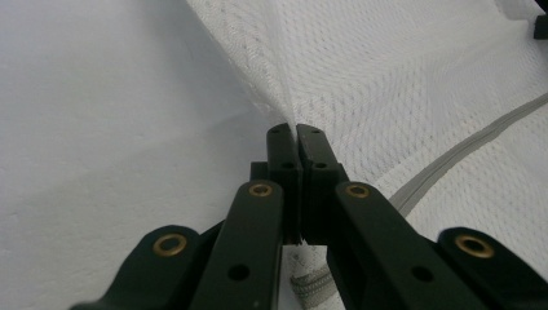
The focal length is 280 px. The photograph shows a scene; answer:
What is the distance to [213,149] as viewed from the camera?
0.456 ft

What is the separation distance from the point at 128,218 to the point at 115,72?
0.069m

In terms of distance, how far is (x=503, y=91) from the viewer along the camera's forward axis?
272mm

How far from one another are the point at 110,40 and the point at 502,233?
27.6cm

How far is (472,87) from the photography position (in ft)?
0.833

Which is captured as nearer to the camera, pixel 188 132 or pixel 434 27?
pixel 188 132

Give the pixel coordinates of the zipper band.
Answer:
(465,149)

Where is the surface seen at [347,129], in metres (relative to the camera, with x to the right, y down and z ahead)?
(0.046, -0.016, 0.178)

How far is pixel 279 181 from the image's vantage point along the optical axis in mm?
85

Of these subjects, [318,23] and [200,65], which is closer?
[200,65]

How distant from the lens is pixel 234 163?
13.9 cm

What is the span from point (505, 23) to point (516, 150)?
7.23 inches

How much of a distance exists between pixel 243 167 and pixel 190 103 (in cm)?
4.2

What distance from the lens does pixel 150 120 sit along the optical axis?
132mm

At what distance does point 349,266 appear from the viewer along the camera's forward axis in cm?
7.1

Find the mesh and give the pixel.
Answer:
(388, 78)

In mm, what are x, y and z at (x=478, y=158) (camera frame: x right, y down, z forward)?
(162, 2, 220)

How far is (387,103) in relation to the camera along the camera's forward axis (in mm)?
200
